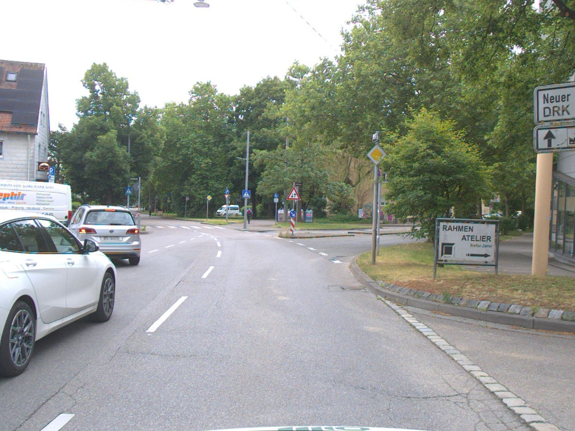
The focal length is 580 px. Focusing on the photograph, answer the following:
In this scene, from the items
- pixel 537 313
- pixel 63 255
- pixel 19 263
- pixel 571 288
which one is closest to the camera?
pixel 19 263

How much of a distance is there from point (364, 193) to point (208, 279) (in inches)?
2513

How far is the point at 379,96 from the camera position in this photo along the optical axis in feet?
82.7

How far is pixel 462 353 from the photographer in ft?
21.0

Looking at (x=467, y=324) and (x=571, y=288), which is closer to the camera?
(x=467, y=324)

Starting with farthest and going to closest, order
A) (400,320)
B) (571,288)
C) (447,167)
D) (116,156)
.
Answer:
(116,156) > (447,167) > (571,288) > (400,320)

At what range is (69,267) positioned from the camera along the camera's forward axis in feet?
21.3

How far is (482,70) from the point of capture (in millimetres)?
12107

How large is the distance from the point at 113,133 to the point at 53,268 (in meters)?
43.1

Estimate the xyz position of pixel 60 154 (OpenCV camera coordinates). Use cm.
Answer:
(-2242, -578, 5767)

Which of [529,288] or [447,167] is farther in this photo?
[447,167]

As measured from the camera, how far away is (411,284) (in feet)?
35.0

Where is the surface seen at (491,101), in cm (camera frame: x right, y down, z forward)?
(471, -250, 1333)

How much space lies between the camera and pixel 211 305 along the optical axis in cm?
957

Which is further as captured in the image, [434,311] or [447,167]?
[447,167]

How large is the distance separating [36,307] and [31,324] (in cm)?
16

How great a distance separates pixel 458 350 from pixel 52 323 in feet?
14.4

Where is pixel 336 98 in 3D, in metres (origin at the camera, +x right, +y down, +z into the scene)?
(2.22, -5.02, 26.20)

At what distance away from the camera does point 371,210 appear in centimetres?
7537

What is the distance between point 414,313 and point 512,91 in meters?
6.96

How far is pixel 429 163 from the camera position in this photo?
47.5 ft

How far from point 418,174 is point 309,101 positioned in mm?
12423

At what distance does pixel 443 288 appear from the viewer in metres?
9.57
